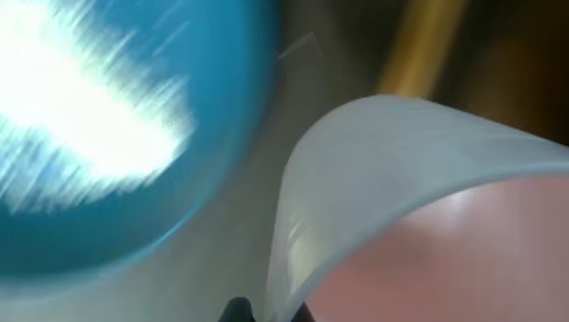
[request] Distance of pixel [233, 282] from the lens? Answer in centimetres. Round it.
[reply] roughly 28 cm
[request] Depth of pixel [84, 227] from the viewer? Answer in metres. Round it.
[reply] roughly 0.26 m
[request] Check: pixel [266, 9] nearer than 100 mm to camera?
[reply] no
